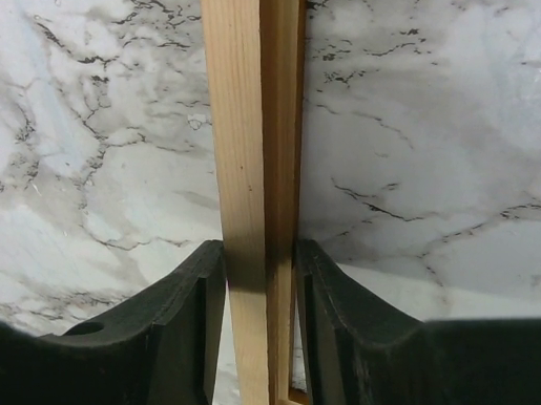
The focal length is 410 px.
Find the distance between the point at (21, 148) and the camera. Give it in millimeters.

approximately 179mm

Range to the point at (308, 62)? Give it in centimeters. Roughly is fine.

approximately 11cm

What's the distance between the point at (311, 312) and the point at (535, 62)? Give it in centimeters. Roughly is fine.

approximately 8cm

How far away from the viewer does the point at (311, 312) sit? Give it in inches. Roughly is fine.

approximately 4in

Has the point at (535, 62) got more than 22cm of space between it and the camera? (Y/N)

N

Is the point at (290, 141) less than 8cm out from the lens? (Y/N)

N

